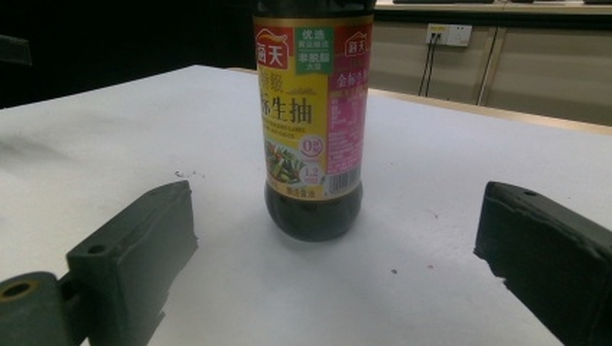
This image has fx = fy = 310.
Tell which is farther away: the bottle at (312, 123) or pixel (583, 108). Reply in plain English.

Pixel (583, 108), it's more distant.

Tell which is farther away: pixel (49, 245) or pixel (85, 178). Reply in plain English.

Pixel (85, 178), it's more distant.

Tell which is farther away: pixel (162, 270) or pixel (409, 202). Reply in plain English.

Pixel (409, 202), it's more distant.

Tell which is farther away: pixel (494, 153) or pixel (156, 90). Reply in plain English.

Pixel (156, 90), it's more distant.

How far apart, point to point, are the bottle at (312, 123) and pixel (162, 270), in centimeters? Reply in plain English.

They're about 10.5 centimetres apart.

